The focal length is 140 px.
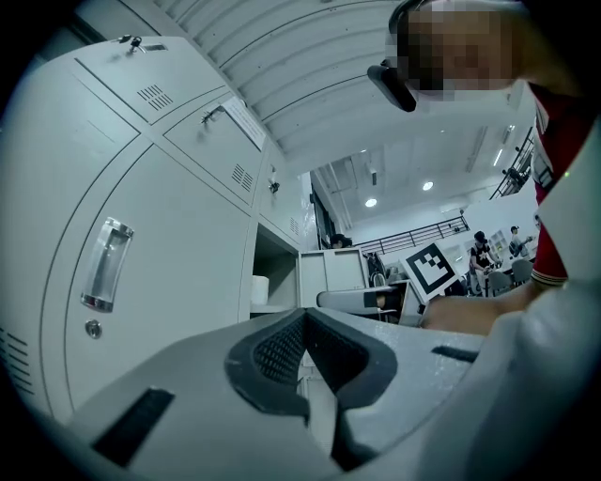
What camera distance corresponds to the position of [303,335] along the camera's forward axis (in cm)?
9.8

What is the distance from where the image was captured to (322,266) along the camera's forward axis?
55.3 cm

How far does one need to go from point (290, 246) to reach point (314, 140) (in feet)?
5.11

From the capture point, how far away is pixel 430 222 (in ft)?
16.78

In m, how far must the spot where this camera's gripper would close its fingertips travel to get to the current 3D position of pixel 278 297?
0.53

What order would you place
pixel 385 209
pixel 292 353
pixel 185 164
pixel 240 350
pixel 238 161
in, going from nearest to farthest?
pixel 240 350
pixel 292 353
pixel 185 164
pixel 238 161
pixel 385 209

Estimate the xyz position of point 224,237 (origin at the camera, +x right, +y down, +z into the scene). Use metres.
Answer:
(-0.156, -0.004, 0.267)

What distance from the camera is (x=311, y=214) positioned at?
1.17m

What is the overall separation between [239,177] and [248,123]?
0.949 feet

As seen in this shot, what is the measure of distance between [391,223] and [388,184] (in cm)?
197.1

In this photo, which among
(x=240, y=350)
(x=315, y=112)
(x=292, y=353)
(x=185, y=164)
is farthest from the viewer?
(x=315, y=112)

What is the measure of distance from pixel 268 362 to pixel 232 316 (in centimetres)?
21.9

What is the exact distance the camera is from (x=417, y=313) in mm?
125

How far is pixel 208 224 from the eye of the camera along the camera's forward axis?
238 mm

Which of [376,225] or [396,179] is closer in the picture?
[396,179]

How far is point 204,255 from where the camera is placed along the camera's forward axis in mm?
216

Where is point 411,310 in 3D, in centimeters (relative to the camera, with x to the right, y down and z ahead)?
(12.5, 8.2, 12.8)

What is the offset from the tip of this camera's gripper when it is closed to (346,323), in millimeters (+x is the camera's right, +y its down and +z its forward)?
(20, 0, -30)

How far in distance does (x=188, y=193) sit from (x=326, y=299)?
11.43 inches

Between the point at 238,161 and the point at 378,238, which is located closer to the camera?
the point at 238,161

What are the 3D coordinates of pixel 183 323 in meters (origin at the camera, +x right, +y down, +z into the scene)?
(-0.170, 0.122, 0.151)

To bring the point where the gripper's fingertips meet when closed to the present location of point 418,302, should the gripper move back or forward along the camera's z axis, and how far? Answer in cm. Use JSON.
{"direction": "forward", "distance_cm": 1.9}

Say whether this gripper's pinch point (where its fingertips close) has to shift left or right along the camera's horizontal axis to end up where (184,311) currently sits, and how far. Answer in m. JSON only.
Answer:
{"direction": "left", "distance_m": 0.179}

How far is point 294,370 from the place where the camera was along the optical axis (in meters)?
0.08

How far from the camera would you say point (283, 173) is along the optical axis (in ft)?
2.06

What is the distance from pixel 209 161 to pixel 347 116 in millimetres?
1664

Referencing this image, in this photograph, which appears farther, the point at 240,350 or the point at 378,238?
the point at 378,238
